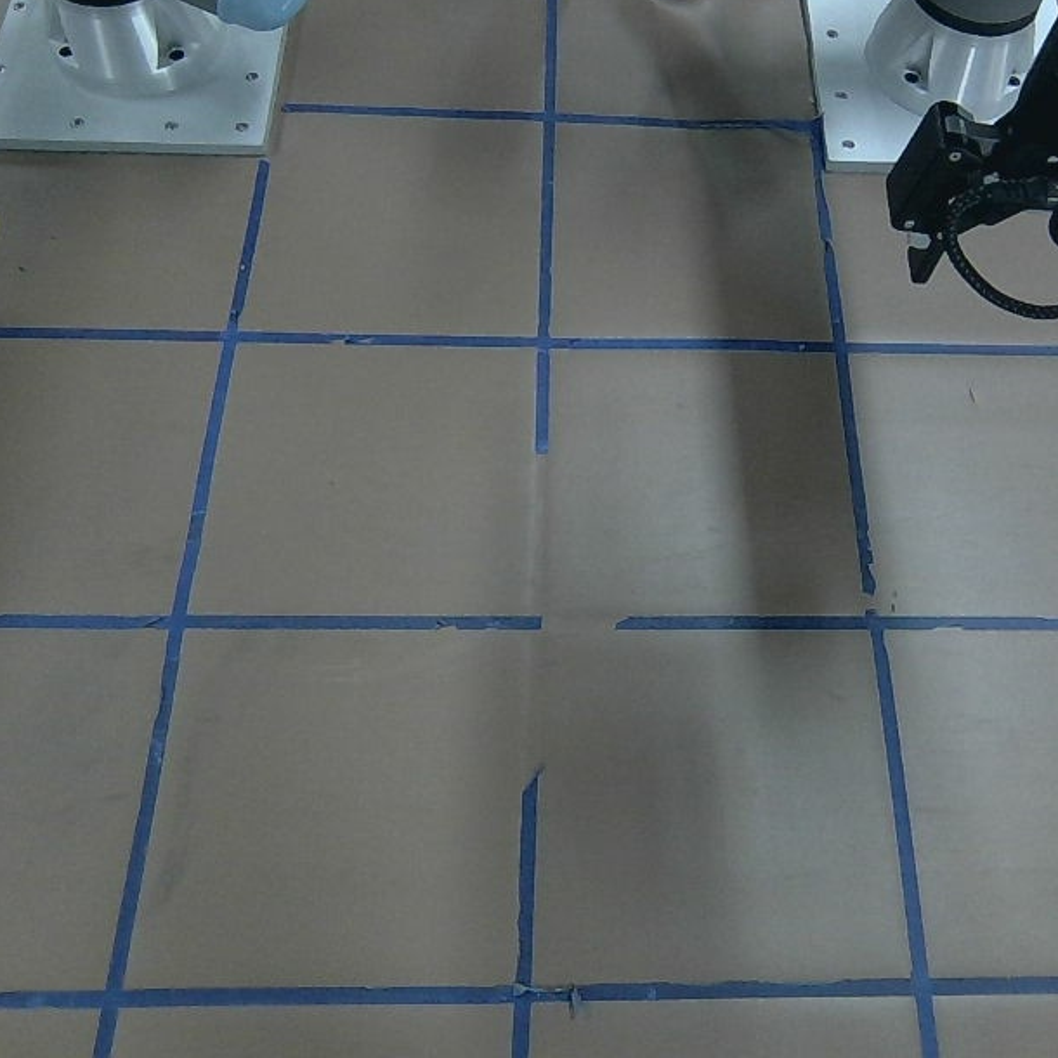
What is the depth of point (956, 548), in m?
0.899
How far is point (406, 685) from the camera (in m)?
0.828
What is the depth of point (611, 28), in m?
1.152
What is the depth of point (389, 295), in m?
0.987
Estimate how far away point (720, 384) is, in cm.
95.8
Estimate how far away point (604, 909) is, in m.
0.759
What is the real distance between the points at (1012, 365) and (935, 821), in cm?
38.0
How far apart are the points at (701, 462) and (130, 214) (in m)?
0.526
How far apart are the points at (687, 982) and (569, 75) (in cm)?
77.5
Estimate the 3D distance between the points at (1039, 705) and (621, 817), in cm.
30.1
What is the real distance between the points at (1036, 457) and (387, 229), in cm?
56.1
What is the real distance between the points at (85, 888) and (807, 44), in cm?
91.7
